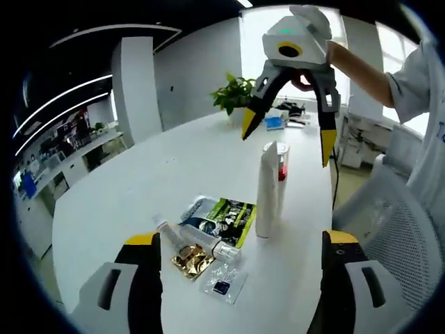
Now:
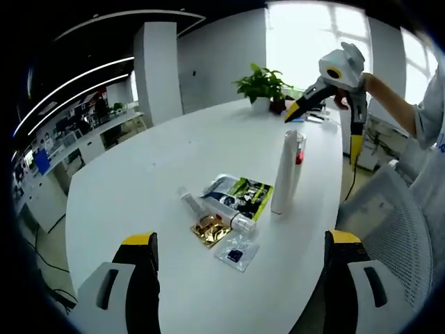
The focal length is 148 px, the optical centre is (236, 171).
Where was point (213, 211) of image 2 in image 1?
[192, 240]
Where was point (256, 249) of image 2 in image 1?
[245, 278]
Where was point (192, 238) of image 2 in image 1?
[173, 270]
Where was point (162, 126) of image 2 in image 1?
[140, 145]
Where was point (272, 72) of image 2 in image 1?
[248, 81]
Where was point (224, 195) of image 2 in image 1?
[203, 221]
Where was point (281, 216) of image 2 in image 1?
[268, 240]
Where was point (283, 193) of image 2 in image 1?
[267, 215]
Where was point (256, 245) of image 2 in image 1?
[245, 274]
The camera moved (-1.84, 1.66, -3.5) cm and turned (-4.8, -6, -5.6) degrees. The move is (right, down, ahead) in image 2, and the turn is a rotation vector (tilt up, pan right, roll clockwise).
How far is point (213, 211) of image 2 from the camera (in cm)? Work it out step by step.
In image 1: (192, 240)
Lens distortion: too large to triangulate
Depth ≈ 28.7 cm
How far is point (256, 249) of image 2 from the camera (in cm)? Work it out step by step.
In image 1: (245, 278)
Lens distortion: too large to triangulate
Depth ≈ 23.8 cm
